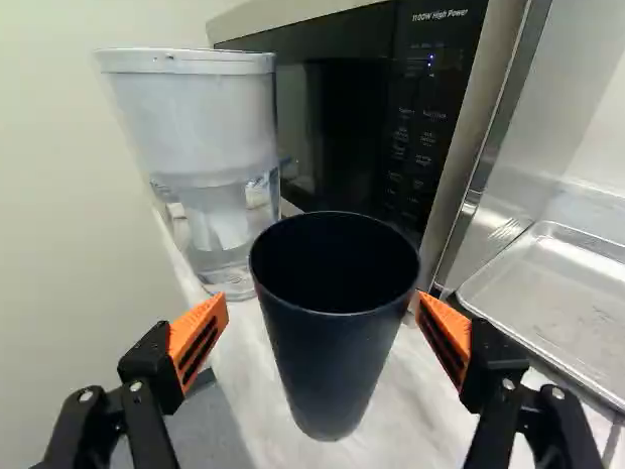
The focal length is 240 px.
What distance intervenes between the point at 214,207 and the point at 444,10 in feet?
0.75

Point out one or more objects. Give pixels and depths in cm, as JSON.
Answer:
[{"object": "microwave", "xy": [390, 104], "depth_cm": 19.8}, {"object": "dark cup", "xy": [330, 367], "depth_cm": 11.1}]

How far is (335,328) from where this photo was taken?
0.09 metres

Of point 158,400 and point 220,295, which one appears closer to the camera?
point 158,400

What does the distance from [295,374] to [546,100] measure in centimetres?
27.3

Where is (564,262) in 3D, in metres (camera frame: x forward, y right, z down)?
(0.368, 0.412, 0.046)

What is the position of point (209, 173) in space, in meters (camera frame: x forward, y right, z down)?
(0.213, -0.090, -0.052)

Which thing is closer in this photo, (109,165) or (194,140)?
(194,140)

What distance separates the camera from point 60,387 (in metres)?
0.67

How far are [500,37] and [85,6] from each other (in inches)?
25.93

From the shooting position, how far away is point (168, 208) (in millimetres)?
243

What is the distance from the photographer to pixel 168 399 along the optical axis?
11.2 cm

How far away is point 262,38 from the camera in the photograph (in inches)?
12.38

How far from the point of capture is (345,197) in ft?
0.94

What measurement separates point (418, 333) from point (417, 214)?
0.463ft

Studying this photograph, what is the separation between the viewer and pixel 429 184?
192mm

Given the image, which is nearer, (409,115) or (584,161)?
(409,115)

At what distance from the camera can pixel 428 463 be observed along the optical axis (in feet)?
0.55
